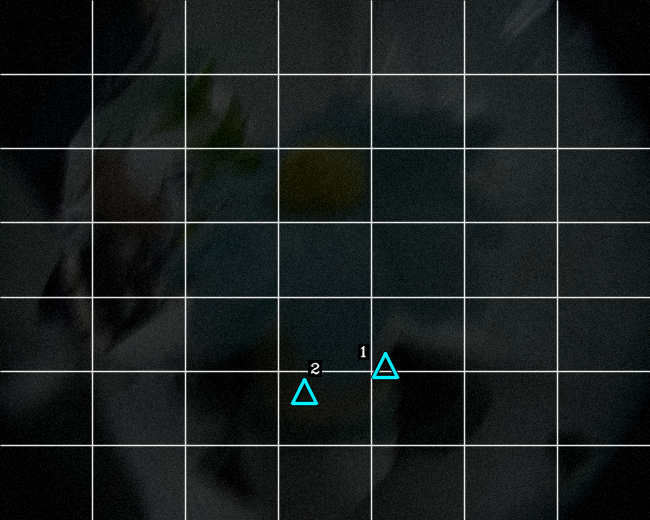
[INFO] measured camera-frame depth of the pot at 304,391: 2.0 inches.
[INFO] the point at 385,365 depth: 2.5 inches.
